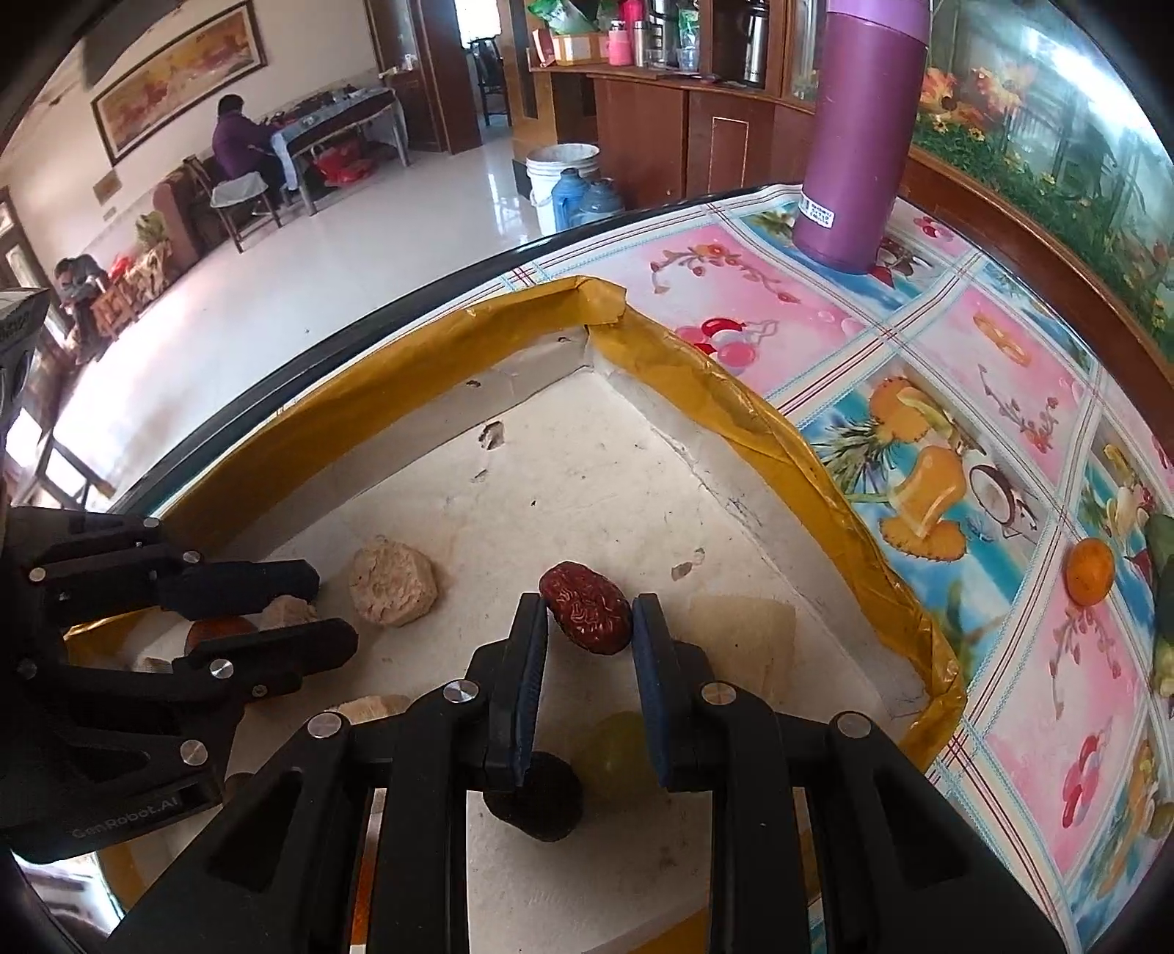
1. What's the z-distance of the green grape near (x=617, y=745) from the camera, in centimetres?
9.9 centimetres
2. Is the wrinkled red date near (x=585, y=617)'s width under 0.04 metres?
yes
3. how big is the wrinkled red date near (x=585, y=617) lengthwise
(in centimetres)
3.0 centimetres
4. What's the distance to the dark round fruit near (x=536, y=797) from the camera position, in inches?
3.7 inches
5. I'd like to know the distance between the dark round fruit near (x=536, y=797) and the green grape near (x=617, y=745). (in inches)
1.0 inches
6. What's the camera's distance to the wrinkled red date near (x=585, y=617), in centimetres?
11.5 centimetres
